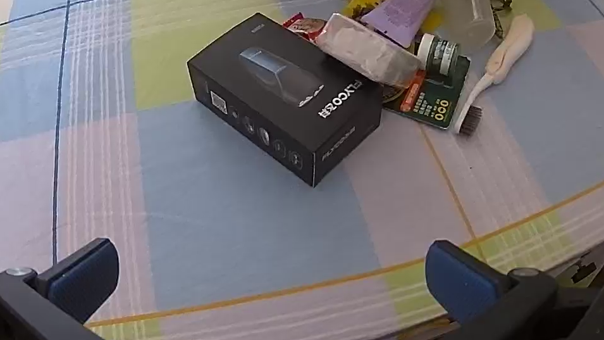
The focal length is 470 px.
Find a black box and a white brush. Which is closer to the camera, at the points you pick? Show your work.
Black box: at (298, 101), depth ≈ 32.9 cm
White brush: at (519, 35), depth ≈ 40.9 cm
Comparison: 32.9 < 40.9
Closer: black box
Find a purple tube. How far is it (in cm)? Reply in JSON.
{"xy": [403, 12], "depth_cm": 39.4}
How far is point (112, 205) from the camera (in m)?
0.335
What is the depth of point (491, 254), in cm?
30.0
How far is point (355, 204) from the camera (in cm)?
33.0
